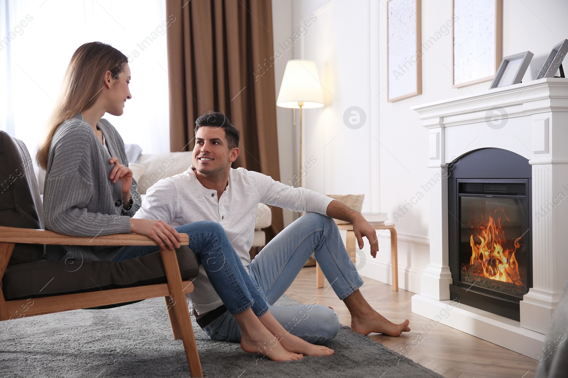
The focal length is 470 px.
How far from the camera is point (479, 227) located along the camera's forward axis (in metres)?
2.04

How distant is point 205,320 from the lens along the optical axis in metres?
1.71

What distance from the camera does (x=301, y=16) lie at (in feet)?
13.6

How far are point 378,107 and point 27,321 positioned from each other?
2.32 m

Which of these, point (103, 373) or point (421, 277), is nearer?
point (103, 373)

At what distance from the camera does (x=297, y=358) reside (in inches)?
59.9

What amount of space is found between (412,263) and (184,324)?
1.72 metres

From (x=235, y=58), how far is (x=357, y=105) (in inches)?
52.0

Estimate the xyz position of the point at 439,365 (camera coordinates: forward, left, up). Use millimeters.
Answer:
(1548, -516, -587)

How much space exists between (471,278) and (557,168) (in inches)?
25.6

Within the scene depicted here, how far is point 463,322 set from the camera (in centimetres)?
196

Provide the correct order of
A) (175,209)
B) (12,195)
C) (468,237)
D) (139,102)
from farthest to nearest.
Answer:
(139,102) → (468,237) → (175,209) → (12,195)

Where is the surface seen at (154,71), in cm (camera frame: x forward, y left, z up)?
(390, 108, 99)

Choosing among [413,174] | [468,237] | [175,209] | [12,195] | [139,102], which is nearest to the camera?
[12,195]

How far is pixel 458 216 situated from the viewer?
213 cm

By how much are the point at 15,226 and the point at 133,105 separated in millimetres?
2682

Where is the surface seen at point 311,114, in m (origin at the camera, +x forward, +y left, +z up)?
(4.04, -0.24, 0.65)

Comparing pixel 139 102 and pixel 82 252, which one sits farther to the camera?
pixel 139 102

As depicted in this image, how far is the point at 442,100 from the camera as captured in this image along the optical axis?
6.82 feet

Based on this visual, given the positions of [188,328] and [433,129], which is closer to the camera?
[188,328]

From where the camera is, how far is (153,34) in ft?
12.7

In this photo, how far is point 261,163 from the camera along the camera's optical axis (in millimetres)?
4152

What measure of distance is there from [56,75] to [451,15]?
289cm
